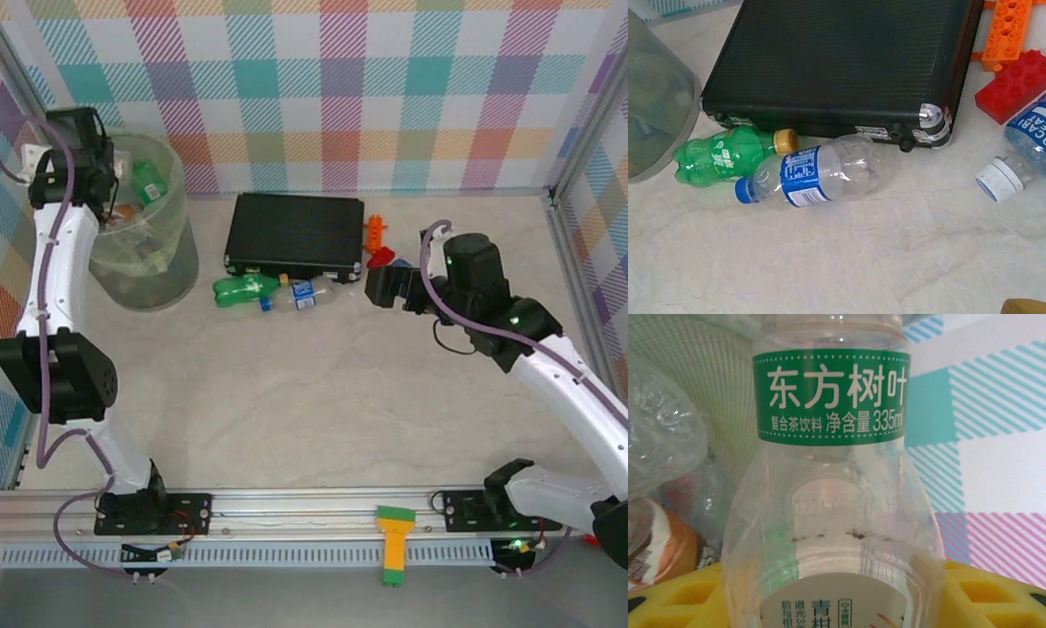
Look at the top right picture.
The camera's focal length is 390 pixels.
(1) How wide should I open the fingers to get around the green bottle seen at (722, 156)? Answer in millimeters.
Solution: 55 mm
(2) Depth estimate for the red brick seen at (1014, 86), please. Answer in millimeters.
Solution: 338 mm
